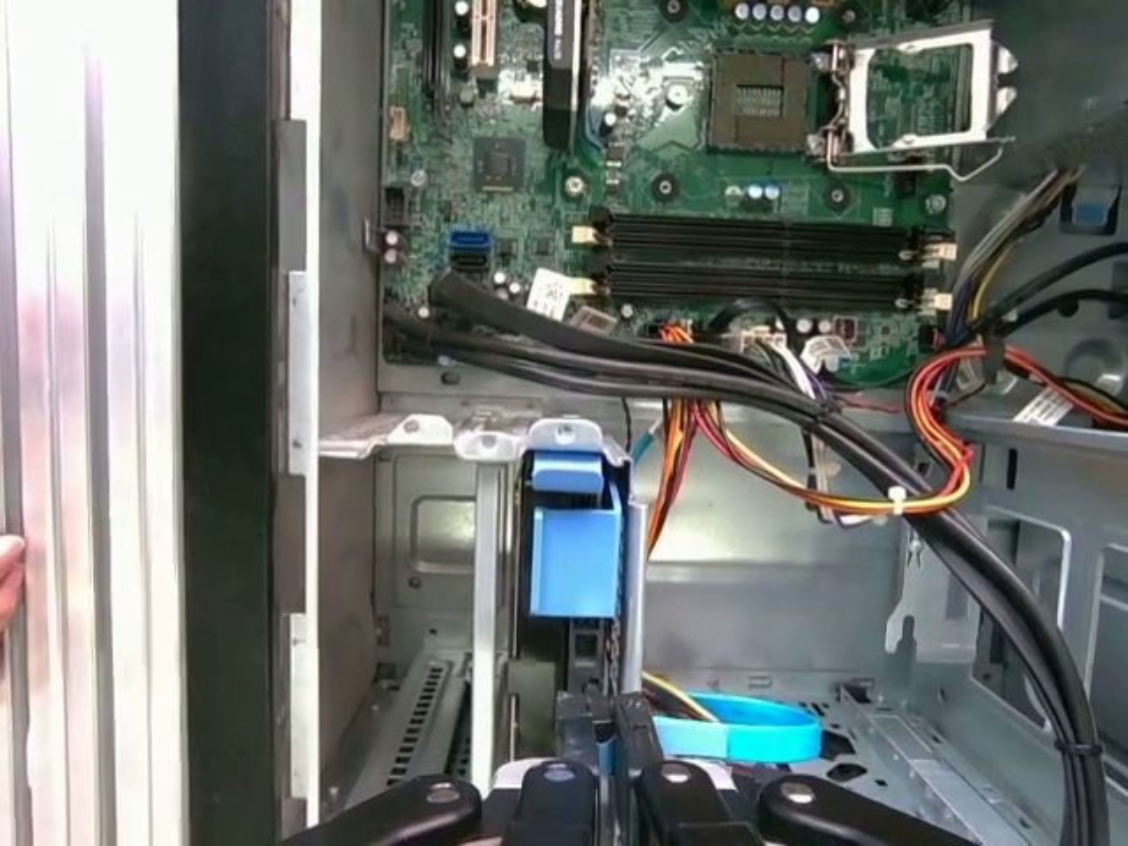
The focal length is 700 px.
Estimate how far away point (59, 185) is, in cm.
31.0
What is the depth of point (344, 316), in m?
0.26
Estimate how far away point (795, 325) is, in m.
0.30
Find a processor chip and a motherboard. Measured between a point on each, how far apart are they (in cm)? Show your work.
Processor chip: pixel (758, 110), depth ≈ 29.5 cm
Motherboard: pixel (612, 159), depth ≈ 29.5 cm
Difference in the image plane ≈ 6.6 cm
Depth difference = 29.5 - 29.5 = 0.0 cm
Distance = sqrt(difference in the image plane^2 + depth difference^2) = sqrt(6.6^2 + 0.0^2) = 6.6 cm
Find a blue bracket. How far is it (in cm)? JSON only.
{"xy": [758, 730], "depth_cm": 16.8}
